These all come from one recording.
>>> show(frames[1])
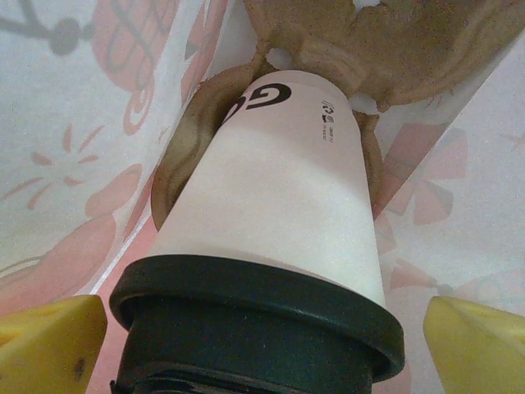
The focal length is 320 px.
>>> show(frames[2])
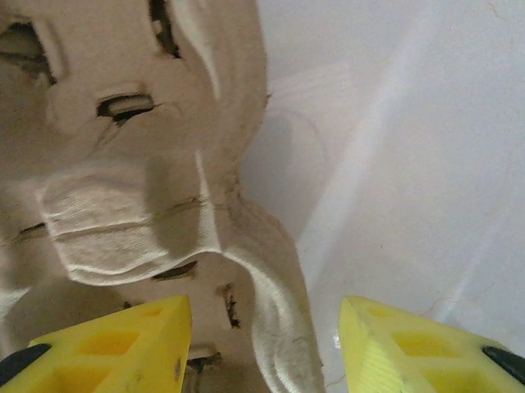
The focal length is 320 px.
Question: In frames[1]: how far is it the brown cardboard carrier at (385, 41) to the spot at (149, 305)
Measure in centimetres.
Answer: 16.1 centimeters

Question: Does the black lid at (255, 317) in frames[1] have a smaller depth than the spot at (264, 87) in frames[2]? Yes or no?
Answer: Yes

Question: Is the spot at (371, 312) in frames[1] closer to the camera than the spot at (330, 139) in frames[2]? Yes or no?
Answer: Yes

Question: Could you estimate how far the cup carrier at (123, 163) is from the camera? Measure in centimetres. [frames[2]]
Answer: 8.9 centimeters

